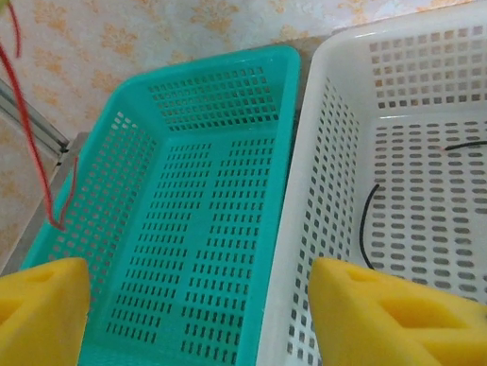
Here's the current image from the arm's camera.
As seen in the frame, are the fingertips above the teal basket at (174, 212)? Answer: No.
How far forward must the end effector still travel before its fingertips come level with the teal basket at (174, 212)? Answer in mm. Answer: 304 mm.
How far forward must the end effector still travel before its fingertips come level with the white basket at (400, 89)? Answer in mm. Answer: 294 mm.
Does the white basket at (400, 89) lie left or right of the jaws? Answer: Right.
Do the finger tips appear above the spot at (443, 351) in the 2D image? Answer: Yes.
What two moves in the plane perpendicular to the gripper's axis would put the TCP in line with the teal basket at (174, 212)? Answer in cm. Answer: Left 3.1 cm; down 21.5 cm.
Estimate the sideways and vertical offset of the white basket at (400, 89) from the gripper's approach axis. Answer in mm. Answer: Right 209 mm; down 50 mm.
